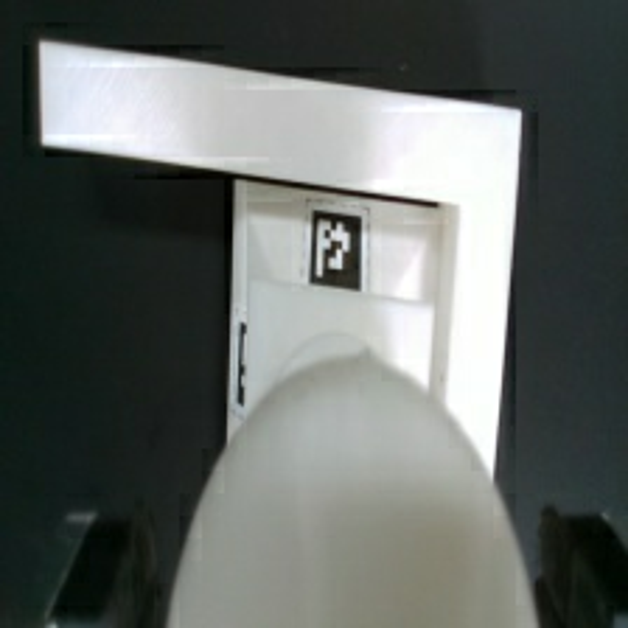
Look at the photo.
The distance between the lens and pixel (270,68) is 185 millimeters.
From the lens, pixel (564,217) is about 190 millimeters away.
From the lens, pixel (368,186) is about 159 millimeters away.
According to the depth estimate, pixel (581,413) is 198 millimeters from the camera.
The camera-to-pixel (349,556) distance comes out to 78 millimeters.
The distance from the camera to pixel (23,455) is 199 millimeters.
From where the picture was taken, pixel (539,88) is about 185 millimeters away.
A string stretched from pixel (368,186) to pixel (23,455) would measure 168 millimeters.
